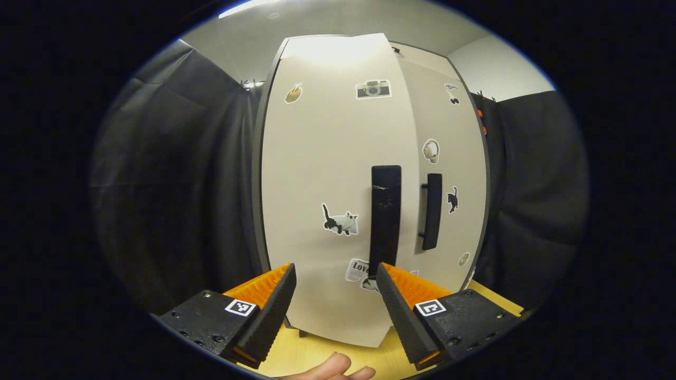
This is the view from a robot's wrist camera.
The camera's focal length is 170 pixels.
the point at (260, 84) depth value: 77.0 cm
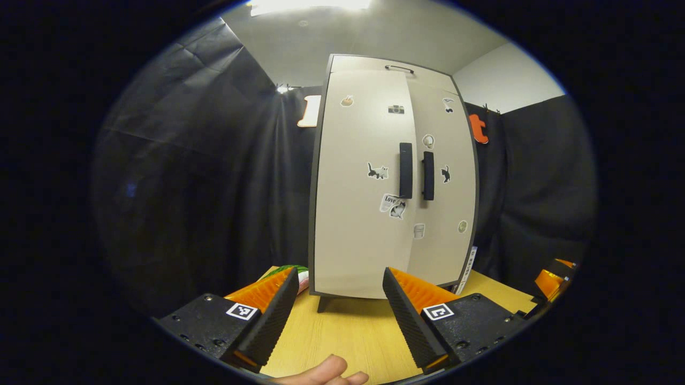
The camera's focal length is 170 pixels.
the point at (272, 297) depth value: 8.8 cm
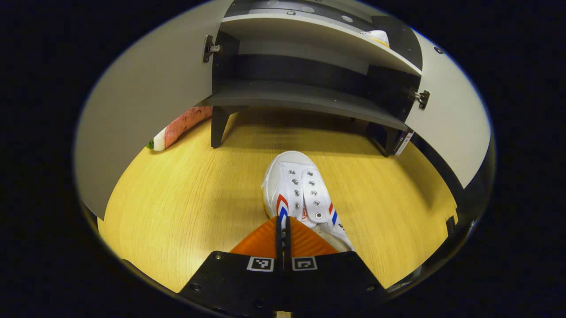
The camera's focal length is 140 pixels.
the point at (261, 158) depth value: 26.0 cm
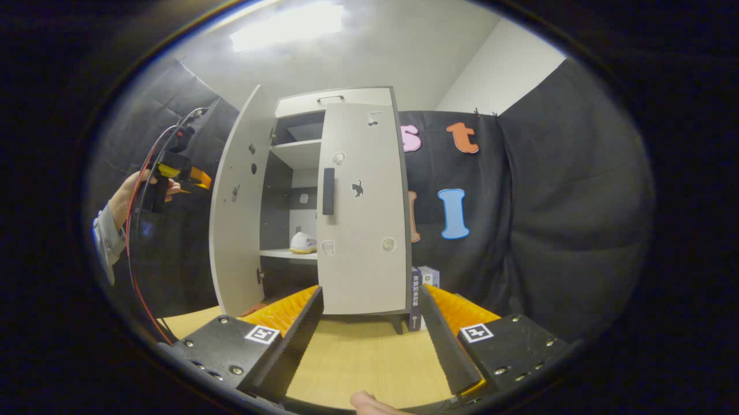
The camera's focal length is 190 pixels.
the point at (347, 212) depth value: 50.6 cm
